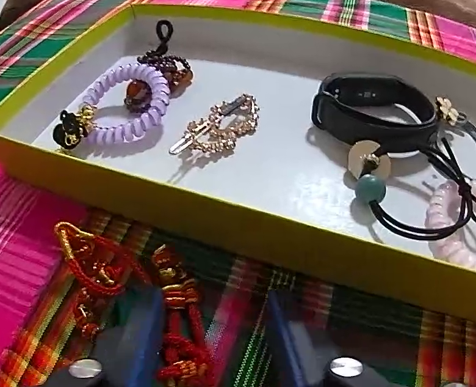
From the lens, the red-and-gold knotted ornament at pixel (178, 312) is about 5.0 inches away.
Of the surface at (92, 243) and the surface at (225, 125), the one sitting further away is the surface at (225, 125).
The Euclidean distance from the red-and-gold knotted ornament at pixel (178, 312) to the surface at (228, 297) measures 0.7 inches.
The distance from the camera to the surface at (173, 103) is 8.1 inches.
